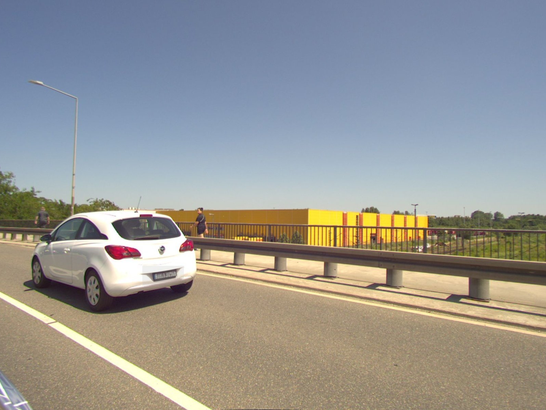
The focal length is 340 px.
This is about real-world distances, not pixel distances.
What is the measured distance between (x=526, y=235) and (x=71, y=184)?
72.0 feet

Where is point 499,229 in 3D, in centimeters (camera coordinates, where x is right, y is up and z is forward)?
(489, -51, 751)

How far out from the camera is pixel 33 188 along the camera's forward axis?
56.2 metres

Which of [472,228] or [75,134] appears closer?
[472,228]

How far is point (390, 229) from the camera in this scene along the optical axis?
9.02 meters

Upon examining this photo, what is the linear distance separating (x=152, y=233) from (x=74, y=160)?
63.6 ft

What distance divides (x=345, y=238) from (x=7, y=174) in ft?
163

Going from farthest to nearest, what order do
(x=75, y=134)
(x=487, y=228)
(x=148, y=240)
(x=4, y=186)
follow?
1. (x=4, y=186)
2. (x=75, y=134)
3. (x=487, y=228)
4. (x=148, y=240)

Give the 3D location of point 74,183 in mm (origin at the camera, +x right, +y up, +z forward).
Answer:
(-12212, 1303, 20566)

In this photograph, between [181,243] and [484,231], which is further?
[484,231]

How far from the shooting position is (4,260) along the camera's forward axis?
33.9ft

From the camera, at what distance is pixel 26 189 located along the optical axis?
4579cm

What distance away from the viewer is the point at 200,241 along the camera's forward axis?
198 inches

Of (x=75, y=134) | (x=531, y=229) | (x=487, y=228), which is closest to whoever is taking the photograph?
(x=531, y=229)

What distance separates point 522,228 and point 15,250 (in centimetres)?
1744

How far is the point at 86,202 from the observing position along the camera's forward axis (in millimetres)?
57384

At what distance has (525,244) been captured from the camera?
720cm

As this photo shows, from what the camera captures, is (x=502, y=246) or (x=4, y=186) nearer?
(x=502, y=246)

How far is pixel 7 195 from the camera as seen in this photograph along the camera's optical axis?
1618 inches

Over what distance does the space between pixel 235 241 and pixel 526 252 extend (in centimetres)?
629

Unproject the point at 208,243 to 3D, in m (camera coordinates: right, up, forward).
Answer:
(-0.97, -0.56, 5.11)

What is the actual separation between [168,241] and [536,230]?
23.8ft

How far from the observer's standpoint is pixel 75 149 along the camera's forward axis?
813 inches
